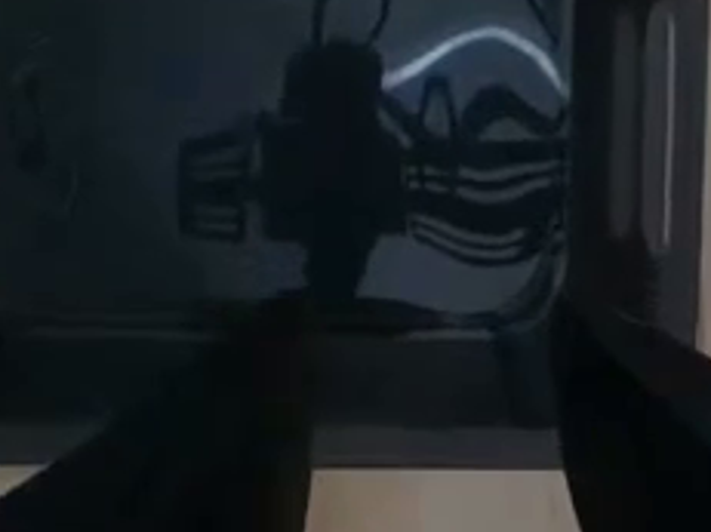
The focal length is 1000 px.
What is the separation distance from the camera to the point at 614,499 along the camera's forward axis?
3.57 inches

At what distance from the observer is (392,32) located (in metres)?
0.297

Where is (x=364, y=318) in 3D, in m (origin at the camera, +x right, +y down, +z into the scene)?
(0.003, 0.015, 0.308)

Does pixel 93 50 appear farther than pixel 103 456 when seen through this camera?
Yes

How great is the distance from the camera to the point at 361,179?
30.3cm

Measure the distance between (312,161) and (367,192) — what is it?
0.019m

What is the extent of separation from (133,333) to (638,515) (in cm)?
23.9

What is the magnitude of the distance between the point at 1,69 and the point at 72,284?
6.9 cm

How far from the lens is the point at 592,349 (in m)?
0.093

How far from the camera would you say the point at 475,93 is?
300mm

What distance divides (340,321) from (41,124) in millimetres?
109

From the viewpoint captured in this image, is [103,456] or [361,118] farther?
[361,118]

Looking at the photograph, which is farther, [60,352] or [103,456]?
[60,352]

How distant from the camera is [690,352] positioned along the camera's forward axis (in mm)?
91

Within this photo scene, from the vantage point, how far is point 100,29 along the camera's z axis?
29.7 cm

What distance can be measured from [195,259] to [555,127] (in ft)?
0.384

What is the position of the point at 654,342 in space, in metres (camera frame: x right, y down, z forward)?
(0.028, 0.007, 0.093)

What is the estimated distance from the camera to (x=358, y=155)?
11.91 inches

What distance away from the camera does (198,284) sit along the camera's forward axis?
0.307m

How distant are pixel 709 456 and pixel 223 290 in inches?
9.62

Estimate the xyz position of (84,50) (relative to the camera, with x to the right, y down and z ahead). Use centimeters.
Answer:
(-8.2, -6.5, 29.8)
